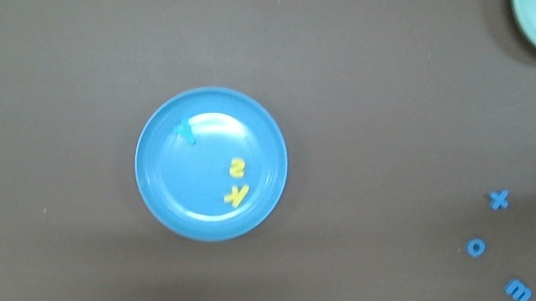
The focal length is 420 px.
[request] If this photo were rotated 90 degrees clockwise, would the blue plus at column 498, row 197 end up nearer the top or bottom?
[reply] Bottom.
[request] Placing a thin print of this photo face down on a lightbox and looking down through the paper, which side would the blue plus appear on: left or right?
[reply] Left.
